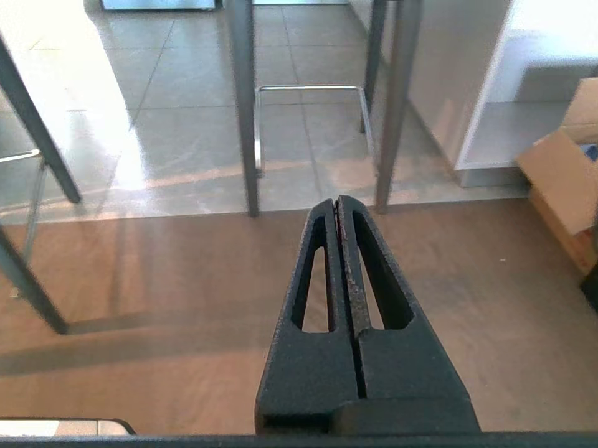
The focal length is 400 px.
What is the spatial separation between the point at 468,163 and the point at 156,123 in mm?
1006

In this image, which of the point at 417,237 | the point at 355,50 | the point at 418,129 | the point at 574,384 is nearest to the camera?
the point at 574,384

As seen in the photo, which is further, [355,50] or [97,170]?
[355,50]

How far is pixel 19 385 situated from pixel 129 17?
1.99m

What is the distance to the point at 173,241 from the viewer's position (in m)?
0.99

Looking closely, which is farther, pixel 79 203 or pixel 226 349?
pixel 79 203

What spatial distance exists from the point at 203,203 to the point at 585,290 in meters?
0.94

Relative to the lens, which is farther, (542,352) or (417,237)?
(417,237)

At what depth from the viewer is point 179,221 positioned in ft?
3.42

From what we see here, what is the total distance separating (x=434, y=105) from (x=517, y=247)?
0.46 meters

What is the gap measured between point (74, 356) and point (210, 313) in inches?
10.45

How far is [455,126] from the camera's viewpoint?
3.385 ft

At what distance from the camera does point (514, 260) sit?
0.95m

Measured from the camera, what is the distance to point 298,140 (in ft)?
4.33

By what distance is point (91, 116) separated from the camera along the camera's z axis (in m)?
1.41

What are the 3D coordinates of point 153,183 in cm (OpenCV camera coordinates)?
(-41.0, -11.5, 115.1)

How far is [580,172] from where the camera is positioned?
86.8cm

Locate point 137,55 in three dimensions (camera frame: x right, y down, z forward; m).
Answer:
(-0.711, -0.747, 1.790)

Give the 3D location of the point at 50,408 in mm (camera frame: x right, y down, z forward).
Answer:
(-435, 324, 707)

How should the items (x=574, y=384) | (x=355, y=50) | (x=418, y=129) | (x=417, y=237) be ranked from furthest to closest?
(x=355, y=50) → (x=418, y=129) → (x=417, y=237) → (x=574, y=384)

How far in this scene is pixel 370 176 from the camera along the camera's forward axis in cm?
118.4

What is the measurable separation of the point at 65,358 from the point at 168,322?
19.6 cm

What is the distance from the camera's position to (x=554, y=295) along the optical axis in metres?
0.88
